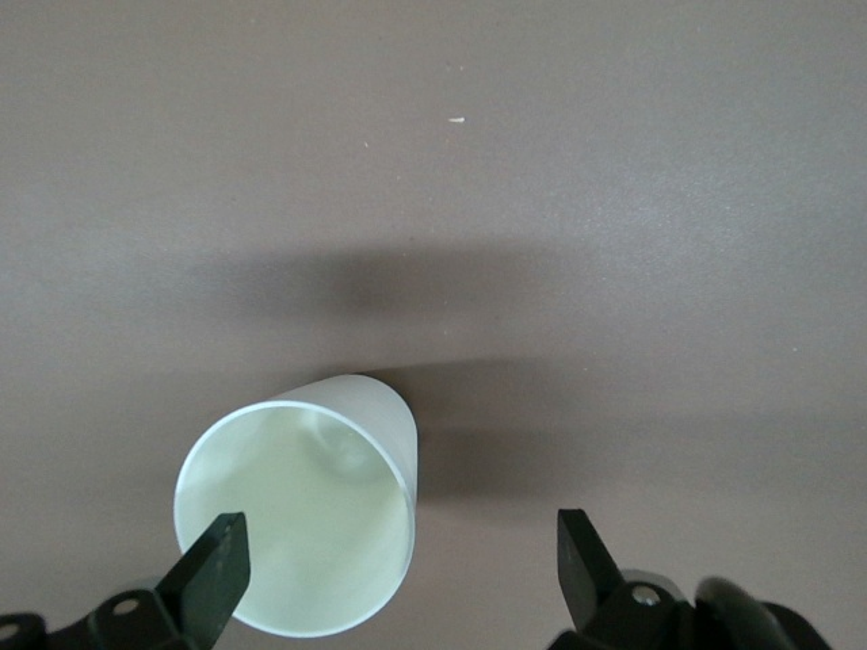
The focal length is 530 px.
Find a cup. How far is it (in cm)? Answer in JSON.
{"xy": [317, 461], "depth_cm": 23.8}
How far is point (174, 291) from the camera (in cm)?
24.0
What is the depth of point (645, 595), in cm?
10.2
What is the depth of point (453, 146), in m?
0.21
